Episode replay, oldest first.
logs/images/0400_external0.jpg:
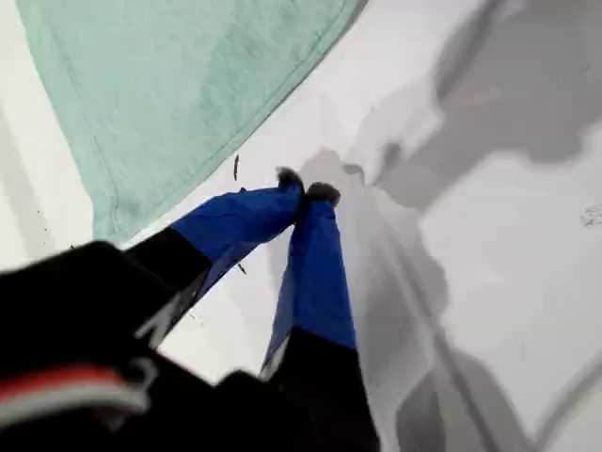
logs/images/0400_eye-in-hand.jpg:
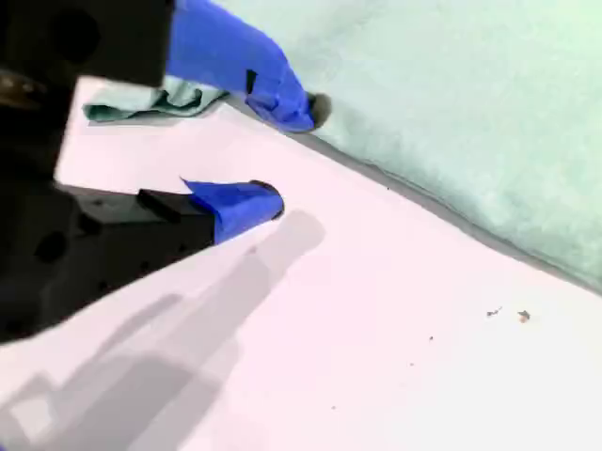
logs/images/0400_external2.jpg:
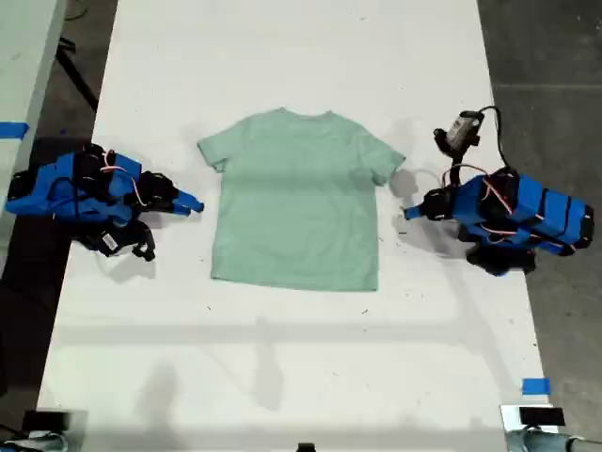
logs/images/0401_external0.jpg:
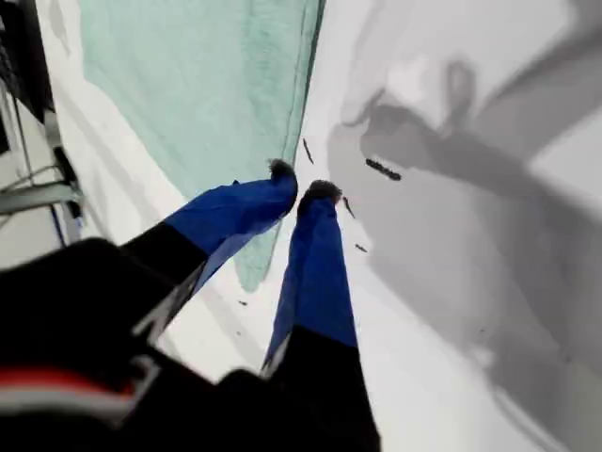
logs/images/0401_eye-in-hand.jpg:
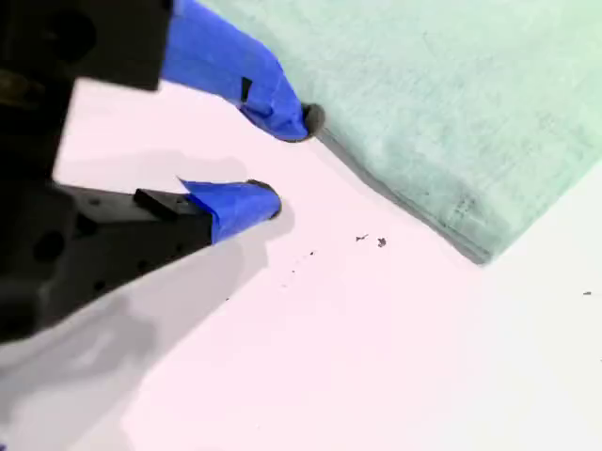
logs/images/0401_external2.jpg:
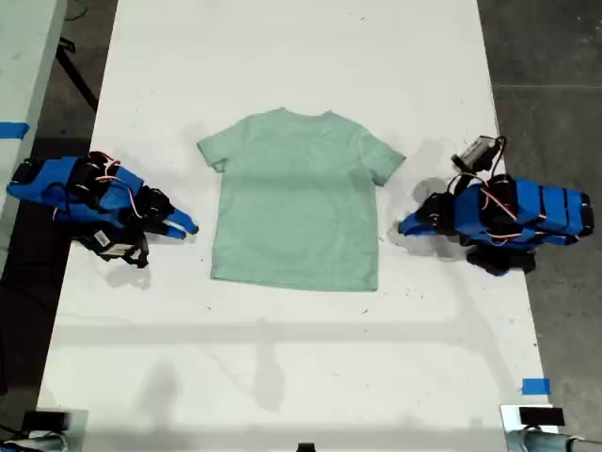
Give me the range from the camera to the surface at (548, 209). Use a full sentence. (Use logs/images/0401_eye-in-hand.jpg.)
In camera coordinates, the surface at (548, 209) has a depth of 15.4 cm.
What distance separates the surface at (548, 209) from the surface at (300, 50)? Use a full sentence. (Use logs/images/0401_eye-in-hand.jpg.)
The surface at (300, 50) lies at a distance from the surface at (548, 209) of about 13.2 cm.
